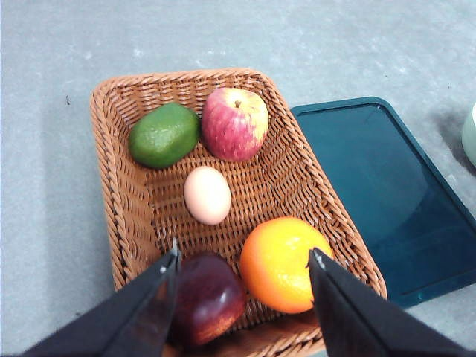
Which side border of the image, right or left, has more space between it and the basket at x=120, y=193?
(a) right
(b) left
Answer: a
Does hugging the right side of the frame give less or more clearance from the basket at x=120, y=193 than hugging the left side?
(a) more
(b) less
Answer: a
